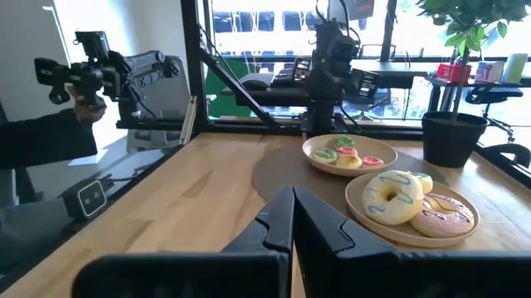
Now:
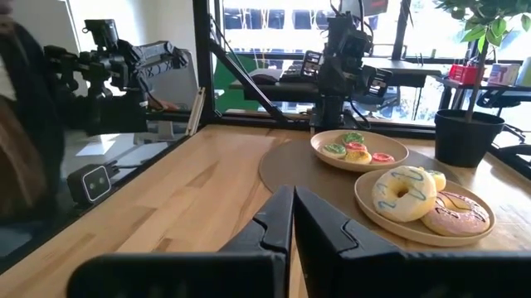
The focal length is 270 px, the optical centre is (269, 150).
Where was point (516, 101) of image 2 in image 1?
[503, 97]
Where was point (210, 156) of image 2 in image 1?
[204, 165]
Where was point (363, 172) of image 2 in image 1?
[354, 177]
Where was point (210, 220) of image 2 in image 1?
[205, 230]
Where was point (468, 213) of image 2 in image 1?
[453, 215]
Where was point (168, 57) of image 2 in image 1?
[159, 66]
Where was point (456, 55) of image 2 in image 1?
[444, 54]
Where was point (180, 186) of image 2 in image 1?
[175, 197]
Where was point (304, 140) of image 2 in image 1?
[297, 145]
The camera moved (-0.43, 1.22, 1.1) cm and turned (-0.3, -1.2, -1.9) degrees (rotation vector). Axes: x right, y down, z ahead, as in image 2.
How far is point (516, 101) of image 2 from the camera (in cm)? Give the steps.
Match in image 1: (503, 97)
Lens distortion: small
Without the rotation = (503, 97) rotated by (0.3, 1.2, 1.9) degrees = (515, 103)
Shift in y = 103 − 101 = 2 px, too small to triangulate
Estimated depth ≈ 293.4 cm
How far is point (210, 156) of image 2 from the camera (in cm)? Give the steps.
Match in image 1: (204, 165)
Lens distortion: small
Without the rotation = (204, 165) rotated by (0.3, 1.2, 1.9) degrees = (210, 161)
Shift in y = 161 − 156 = 5 px, too small to triangulate
Estimated depth ≈ 58.3 cm
